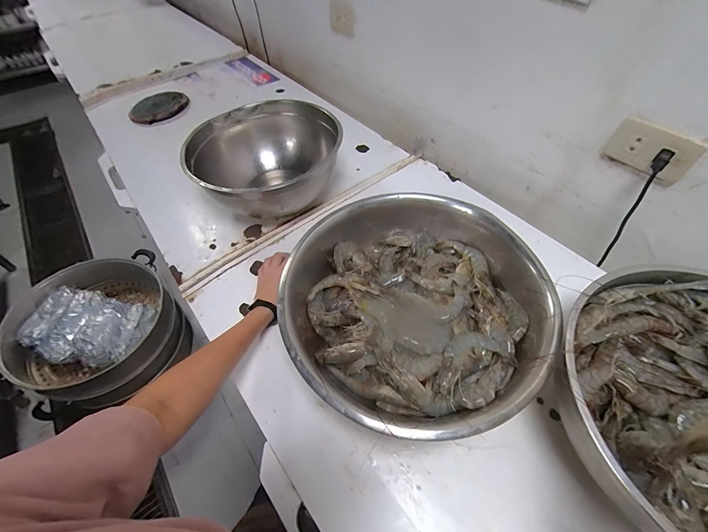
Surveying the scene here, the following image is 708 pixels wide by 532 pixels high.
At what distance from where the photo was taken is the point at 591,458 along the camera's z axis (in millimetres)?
365

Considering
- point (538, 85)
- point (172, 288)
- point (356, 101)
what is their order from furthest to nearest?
point (172, 288), point (356, 101), point (538, 85)

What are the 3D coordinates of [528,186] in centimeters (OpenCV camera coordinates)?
(41.8, -18.9, 76.6)

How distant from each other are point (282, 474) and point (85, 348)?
1.20 metres

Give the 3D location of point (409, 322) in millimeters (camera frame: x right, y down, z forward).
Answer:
(77, 78, 444)

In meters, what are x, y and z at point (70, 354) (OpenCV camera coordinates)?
(-1.094, 0.340, 1.236)

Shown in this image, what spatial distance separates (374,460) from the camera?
0.44 meters

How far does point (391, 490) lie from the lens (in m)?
0.42

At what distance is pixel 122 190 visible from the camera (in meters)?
0.89

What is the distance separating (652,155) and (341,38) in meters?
0.97

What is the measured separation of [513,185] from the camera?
789 millimetres

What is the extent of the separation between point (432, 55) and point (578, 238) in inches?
23.61

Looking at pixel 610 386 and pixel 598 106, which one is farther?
pixel 598 106

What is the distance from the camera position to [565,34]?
58.0 cm

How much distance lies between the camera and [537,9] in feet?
1.99

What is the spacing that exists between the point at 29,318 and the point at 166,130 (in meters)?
0.95

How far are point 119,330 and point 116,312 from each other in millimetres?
91

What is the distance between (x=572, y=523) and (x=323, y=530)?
306mm

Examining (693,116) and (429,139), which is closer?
(693,116)

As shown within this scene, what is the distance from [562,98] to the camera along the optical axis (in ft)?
2.06

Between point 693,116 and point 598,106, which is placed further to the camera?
point 598,106

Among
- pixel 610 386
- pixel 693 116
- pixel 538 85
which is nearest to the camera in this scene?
pixel 610 386

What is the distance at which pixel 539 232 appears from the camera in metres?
0.67
